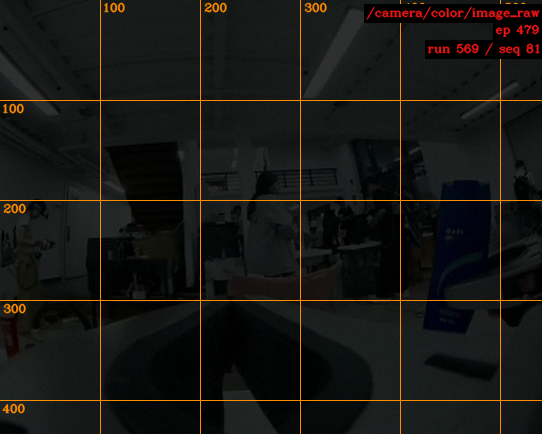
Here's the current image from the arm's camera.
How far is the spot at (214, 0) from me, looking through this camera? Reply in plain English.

Roughly 1.1 m.

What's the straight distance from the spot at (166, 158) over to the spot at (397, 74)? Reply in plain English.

I get 4.0 m.

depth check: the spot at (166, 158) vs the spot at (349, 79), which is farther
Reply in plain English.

The spot at (166, 158) sits farther back.

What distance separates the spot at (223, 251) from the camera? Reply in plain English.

Around 2.9 m.

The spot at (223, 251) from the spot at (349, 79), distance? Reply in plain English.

About 2.9 m, straight-line.

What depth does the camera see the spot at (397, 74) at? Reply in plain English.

Maybe 2.5 m.

